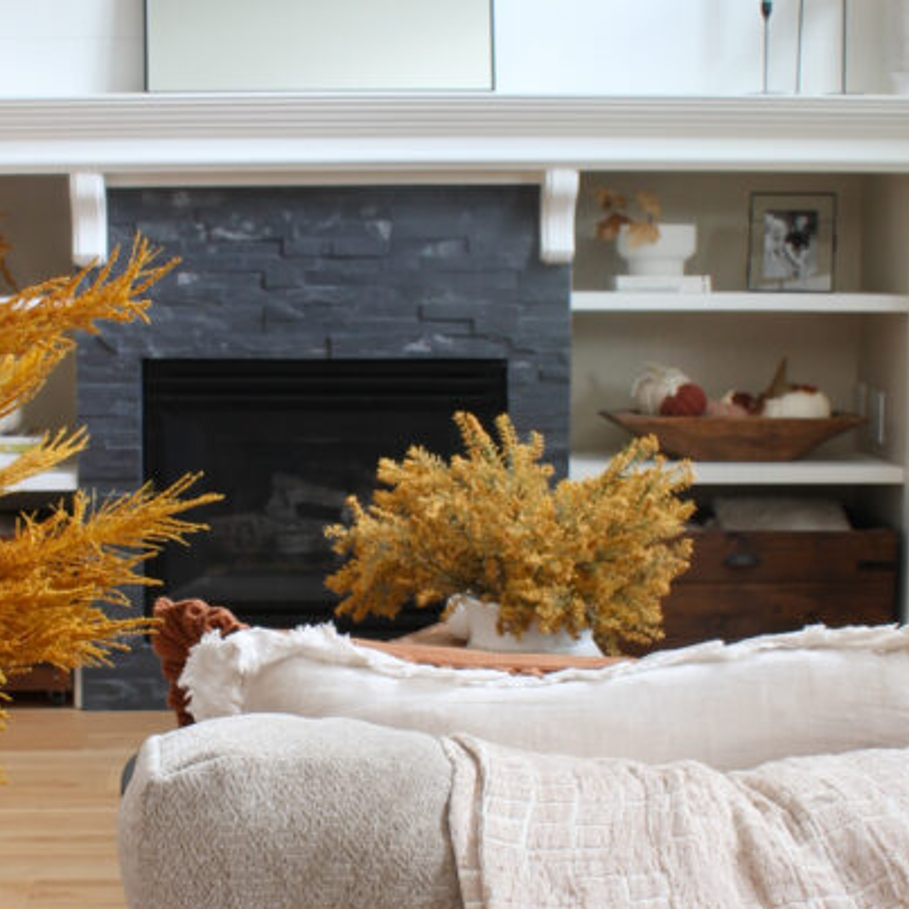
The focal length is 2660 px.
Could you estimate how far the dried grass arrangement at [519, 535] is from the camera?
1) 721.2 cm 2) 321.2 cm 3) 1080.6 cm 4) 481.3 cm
2
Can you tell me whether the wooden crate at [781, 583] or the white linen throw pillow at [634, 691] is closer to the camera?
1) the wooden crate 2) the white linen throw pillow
2
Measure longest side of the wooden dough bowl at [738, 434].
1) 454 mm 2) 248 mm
1
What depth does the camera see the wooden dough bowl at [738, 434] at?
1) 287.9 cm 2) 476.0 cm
2
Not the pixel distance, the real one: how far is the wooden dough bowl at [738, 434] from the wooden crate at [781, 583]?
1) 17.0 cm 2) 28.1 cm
2
